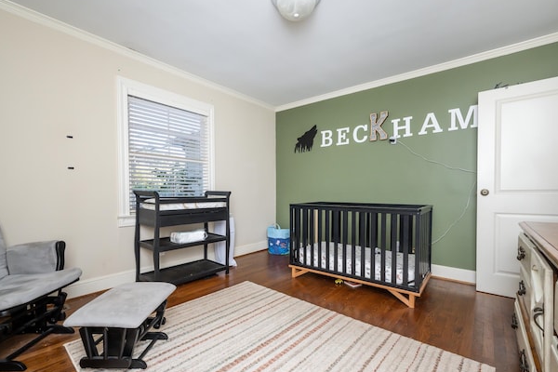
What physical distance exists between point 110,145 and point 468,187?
142 inches

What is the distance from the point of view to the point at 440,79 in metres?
2.59

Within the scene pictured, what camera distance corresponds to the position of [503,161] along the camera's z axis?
83.7 inches

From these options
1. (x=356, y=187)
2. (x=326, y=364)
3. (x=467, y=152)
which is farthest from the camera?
(x=356, y=187)

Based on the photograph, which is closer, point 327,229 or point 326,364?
point 326,364

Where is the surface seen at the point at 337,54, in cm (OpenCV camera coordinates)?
(58, -132, 240)

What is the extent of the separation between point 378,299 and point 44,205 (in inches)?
115

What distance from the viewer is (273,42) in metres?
2.21

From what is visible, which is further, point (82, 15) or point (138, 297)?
point (82, 15)

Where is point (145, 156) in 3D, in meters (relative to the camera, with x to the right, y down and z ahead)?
(-1.43, -0.31, 2.56)

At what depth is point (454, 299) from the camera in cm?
206

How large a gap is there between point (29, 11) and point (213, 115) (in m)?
1.73

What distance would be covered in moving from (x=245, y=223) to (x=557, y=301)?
124 inches

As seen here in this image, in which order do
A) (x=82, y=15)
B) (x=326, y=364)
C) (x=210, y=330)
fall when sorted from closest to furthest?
(x=326, y=364)
(x=210, y=330)
(x=82, y=15)

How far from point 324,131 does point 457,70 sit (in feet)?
5.30

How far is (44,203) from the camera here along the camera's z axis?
197cm

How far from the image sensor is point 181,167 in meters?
2.87

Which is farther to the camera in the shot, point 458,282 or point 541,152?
point 458,282

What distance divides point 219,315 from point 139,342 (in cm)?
54

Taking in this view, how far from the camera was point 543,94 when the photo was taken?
1.98 metres

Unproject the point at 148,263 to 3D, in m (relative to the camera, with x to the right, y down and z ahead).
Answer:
(-1.41, 0.84, 2.57)

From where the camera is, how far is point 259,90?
3371mm

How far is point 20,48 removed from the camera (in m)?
1.89
